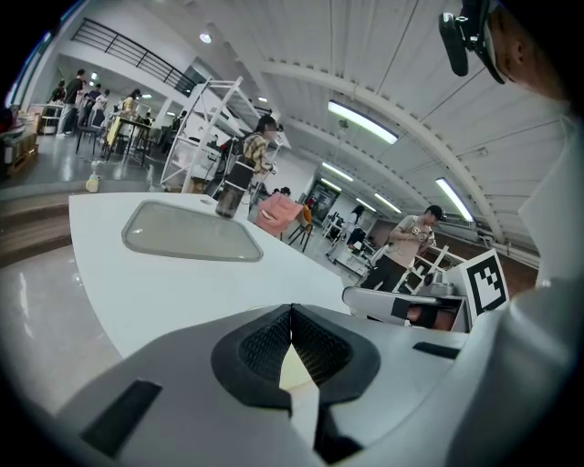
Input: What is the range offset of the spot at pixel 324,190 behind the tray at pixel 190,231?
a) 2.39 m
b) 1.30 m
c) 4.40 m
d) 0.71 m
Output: c
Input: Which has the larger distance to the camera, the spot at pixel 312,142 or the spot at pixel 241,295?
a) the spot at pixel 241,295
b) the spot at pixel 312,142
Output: b
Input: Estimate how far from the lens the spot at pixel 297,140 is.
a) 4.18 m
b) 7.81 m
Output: a
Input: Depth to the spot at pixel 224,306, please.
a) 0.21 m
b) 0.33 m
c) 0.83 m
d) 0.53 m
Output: a
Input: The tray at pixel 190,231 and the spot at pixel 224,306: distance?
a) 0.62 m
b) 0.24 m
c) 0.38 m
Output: b
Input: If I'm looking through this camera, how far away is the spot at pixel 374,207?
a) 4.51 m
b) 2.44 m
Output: a
